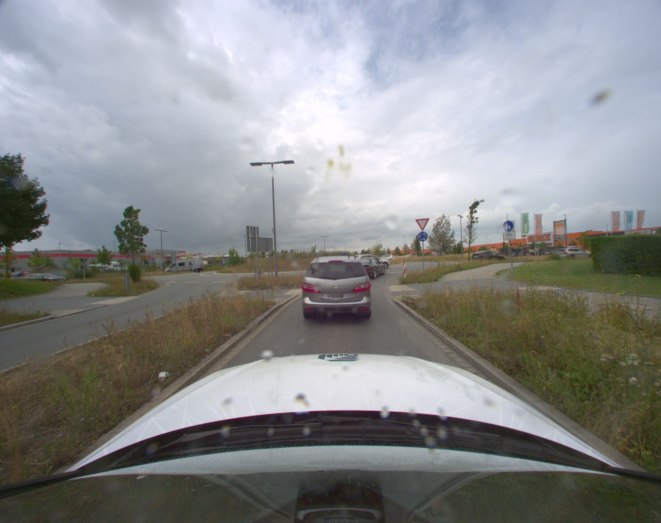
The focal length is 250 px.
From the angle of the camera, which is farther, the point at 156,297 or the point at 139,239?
the point at 139,239

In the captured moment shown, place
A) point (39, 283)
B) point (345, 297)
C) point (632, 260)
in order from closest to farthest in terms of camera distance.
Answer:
1. point (345, 297)
2. point (632, 260)
3. point (39, 283)

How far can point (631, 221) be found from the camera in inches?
2167

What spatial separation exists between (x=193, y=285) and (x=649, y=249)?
22.9 meters

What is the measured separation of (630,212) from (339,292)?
82580 millimetres

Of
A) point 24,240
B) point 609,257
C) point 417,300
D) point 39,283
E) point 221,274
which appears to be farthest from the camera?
point 221,274

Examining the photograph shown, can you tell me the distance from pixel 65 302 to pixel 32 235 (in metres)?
6.55

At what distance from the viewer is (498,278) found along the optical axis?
12150 mm

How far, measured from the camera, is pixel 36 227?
45.2 ft

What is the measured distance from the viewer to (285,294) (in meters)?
10.5

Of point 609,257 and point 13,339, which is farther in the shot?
point 609,257

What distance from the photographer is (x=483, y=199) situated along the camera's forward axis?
22.5 m

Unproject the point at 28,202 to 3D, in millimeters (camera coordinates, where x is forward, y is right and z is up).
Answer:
(13598, -16842, 3130)

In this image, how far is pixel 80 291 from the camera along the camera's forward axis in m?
15.2

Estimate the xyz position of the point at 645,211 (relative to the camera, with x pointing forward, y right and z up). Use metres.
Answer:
(54.97, 68.97, 10.70)

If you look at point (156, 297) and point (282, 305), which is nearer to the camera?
point (282, 305)

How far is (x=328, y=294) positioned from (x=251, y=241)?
10533mm

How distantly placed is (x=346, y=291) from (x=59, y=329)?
781cm

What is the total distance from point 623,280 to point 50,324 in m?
19.0

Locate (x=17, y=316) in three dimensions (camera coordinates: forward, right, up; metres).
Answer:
(7.79, -10.00, -1.74)

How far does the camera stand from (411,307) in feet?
22.7

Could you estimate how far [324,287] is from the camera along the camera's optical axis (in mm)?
5732

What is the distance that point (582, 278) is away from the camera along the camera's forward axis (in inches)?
383
